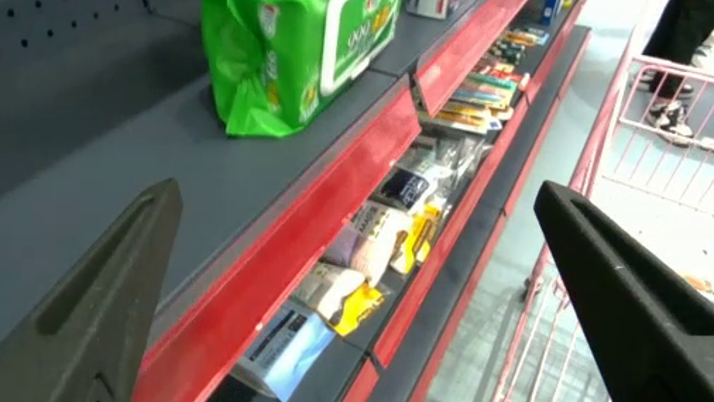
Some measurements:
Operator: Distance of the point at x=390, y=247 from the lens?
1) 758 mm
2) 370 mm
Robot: 1) 758 mm
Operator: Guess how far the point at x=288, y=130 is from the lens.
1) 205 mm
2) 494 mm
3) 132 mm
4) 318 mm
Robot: 4) 318 mm
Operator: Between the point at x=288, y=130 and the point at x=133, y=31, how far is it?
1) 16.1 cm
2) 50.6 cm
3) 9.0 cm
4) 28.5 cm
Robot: 4) 28.5 cm
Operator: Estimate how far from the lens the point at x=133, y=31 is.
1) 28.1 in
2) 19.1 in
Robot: 2) 19.1 in
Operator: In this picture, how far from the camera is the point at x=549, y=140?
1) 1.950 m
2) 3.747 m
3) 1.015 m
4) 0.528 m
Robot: 1) 1.950 m
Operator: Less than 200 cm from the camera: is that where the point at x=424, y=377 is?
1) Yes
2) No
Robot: 1) Yes
